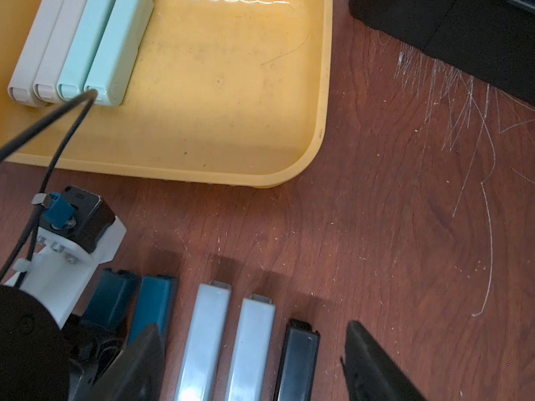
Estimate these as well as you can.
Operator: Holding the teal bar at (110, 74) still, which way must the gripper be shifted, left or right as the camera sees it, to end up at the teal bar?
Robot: left
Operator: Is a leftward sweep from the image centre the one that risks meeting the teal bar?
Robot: yes
